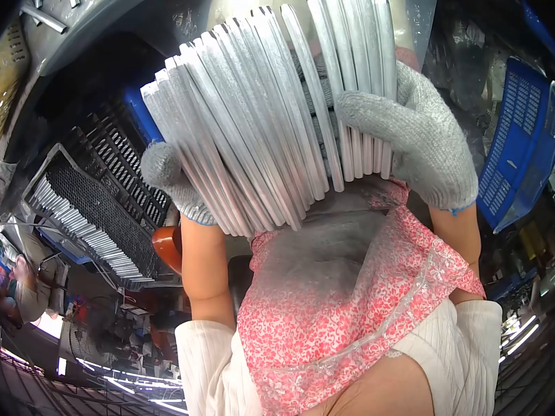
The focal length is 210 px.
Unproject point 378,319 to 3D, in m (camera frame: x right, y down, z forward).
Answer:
(0.076, 0.083, 0.131)

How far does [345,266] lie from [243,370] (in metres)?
0.132

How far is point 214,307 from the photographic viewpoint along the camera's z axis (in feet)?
0.914

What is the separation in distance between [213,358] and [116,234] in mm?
588

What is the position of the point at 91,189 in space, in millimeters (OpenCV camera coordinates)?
(-560, -64, 459)

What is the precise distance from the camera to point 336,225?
24.8 centimetres

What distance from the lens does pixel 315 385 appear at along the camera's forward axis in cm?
11.4

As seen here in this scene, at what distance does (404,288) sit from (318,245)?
0.117m

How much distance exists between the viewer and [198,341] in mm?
198

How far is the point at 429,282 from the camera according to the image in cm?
13.6

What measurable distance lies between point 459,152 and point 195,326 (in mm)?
304

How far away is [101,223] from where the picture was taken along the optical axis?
489 mm

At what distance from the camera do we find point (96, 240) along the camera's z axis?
20.49 inches

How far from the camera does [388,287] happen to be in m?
0.140

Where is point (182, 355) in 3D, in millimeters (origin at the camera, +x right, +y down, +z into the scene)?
(-112, 172, 186)

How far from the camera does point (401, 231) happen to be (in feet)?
0.597
